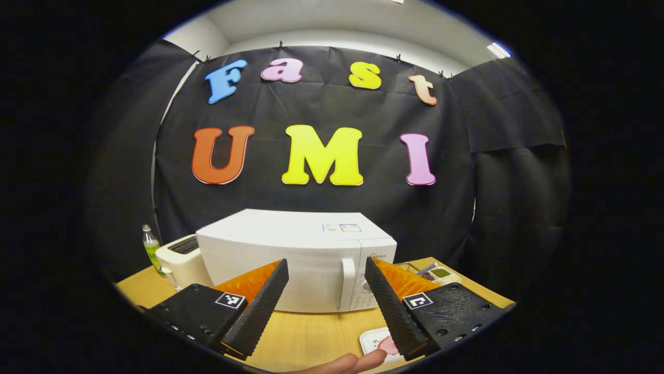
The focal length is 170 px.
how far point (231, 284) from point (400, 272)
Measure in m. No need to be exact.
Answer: 0.13
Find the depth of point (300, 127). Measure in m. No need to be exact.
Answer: 0.67
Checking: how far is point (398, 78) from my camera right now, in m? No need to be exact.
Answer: 0.72
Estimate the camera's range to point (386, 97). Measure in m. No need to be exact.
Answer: 0.73
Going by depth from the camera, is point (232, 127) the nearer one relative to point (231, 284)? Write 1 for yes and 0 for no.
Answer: 0
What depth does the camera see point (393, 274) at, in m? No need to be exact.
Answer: 0.11
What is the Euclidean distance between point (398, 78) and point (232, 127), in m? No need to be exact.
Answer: 0.97
